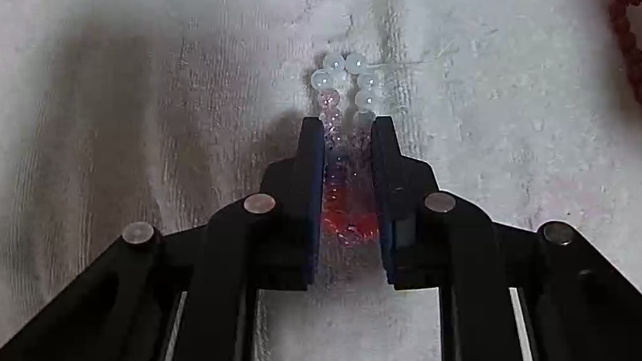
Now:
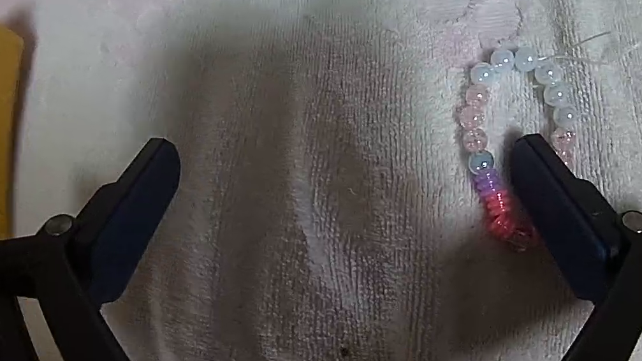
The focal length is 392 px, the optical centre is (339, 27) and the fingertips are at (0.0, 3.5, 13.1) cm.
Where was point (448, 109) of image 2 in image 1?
[279, 100]
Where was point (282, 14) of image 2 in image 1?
[146, 6]
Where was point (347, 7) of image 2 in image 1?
[201, 4]
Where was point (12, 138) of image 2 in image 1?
out of view
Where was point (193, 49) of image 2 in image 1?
[70, 34]
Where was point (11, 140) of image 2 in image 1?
out of view
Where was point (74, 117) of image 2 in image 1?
out of view
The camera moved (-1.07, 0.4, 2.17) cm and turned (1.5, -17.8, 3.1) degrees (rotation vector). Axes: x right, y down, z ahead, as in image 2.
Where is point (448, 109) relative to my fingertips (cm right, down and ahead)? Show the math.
Same point in image 1: (279, 100)
Lens distortion: too large to triangulate
Estimated depth ≈ 11.4 cm
Right of the camera ≈ 3.3 cm
Down from the camera ≈ 2.5 cm
Offset = (right, down, depth) - fingertips = (3.3, 2.5, 11.4) - (0.0, 3.5, 13.1) = (3.3, -1.0, -1.7) cm
If I closed now, would that point be between the fingertips? maybe
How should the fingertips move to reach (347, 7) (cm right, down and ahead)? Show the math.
Same point in image 1: (201, 4)
Lens distortion: too large to triangulate
Estimated depth ≈ 14.3 cm
Right of the camera = (x - centre x) * depth / focal length = (347 - 339) * 14.3 / 392 = 0.3 cm
Down from the camera = (y - centre y) * depth / focal length = (7 - 27) * 14.3 / 392 = -0.7 cm
Offset = (right, down, depth) - fingertips = (0.3, -0.7, 14.3) - (0.0, 3.5, 13.1) = (0.3, -4.2, 1.2) cm
If I closed now, would that point be between the fingertips? no
